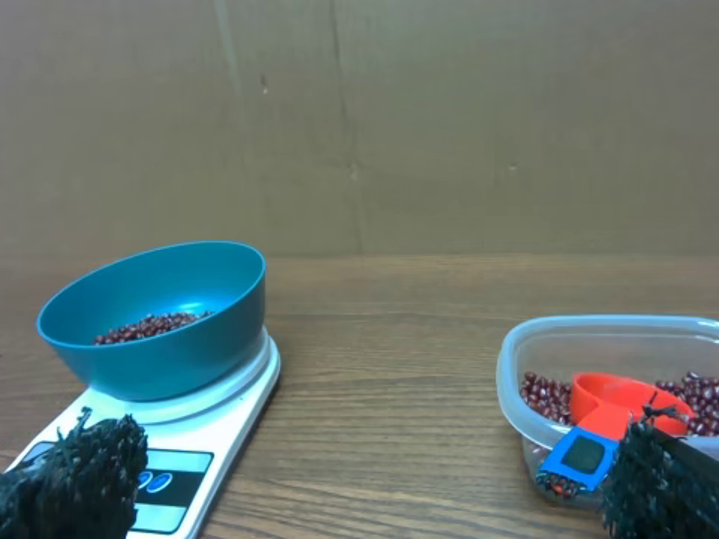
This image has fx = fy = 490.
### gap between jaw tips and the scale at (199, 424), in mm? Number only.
297

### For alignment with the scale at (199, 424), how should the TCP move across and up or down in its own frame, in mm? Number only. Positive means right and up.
(-134, -176)

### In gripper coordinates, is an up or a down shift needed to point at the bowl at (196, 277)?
down

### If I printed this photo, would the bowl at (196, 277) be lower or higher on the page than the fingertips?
higher

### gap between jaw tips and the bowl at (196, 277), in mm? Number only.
404

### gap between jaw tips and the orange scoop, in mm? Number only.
208

